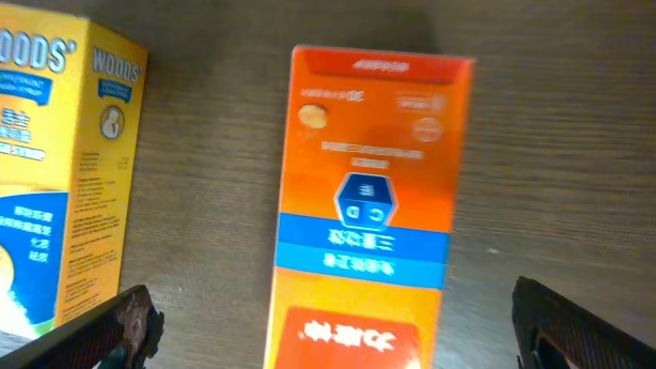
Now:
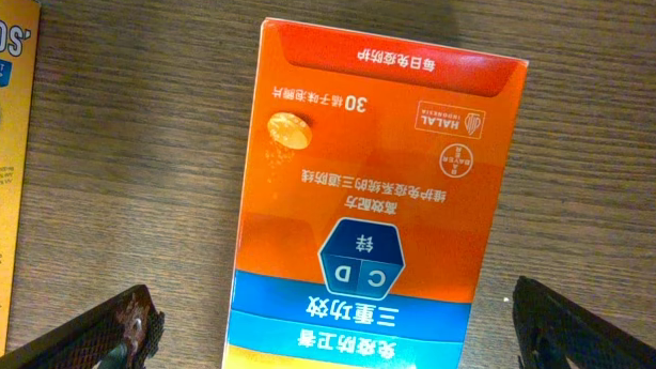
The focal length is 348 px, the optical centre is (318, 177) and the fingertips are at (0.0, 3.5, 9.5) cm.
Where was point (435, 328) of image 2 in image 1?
[422, 251]
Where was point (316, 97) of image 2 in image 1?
[330, 93]
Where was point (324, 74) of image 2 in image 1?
[334, 78]
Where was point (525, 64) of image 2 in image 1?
[472, 61]
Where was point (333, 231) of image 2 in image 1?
[344, 182]
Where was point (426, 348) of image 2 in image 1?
[417, 266]
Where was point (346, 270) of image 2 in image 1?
[355, 210]
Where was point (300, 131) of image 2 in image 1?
[320, 116]
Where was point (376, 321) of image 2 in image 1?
[379, 246]
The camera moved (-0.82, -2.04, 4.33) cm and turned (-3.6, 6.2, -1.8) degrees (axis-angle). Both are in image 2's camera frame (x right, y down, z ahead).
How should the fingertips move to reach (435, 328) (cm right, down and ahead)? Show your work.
Match in image 1: (422, 251)
Lens distortion: small
With the camera's turn undone = (422, 251) rotated by (3.6, -6.2, 1.8) degrees = (379, 229)
Shift in y = 229 - 328 = -99 px
Pixels from centre = 229 - 177 = 52 px
Depth = (focal length * move down - pixels from centre * move ahead) / shift = (348 * (-2.04) - 52 * 4.33) / (-99) = (-709.92 - 225.16) / (-99) = -935.08 / (-99) = 9.4 cm
Right of the camera = (x - centre x) * depth / focal length = (435 - 318) * 9.4 / 348 = 3.2 cm
Down from the camera = (y - centre y) * depth / focal length = (328 - 177) * 9.4 / 348 = 4.1 cm
Offset = (right, down, depth) - fingertips = (3.2, 4.1, 9.4) - (0.0, 3.5, 9.5) = (3.2, 0.6, -0.1) cm
Between the fingers? maybe
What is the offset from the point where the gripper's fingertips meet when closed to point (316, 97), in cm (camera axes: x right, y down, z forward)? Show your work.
Match in image 1: (330, 93)
Lens distortion: small
With the camera's turn undone = (330, 93) rotated by (3.6, -6.2, 1.8) degrees = (295, 69)
Shift in y = 69 - 97 = -28 px
Pixels from centre = 69 - 177 = -108 px
Depth = (focal length * move down - pixels from centre * move ahead) / shift = (348 * (-2.04) - (-108) * 4.33) / (-28) = (-709.92 - (-467.64)) / (-28) = -242.28 / (-28) = 8.7 cm
Right of the camera = (x - centre x) * depth / focal length = (316 - 318) * 8.7 / 348 = 0.0 cm
Down from the camera = (y - centre y) * depth / focal length = (97 - 177) * 8.7 / 348 = -2.0 cm
Offset = (right, down, depth) - fingertips = (0.0, -2.0, 8.7) - (0.0, 3.5, 9.5) = (0.0, -5.5, -0.8) cm
Between the fingers? no
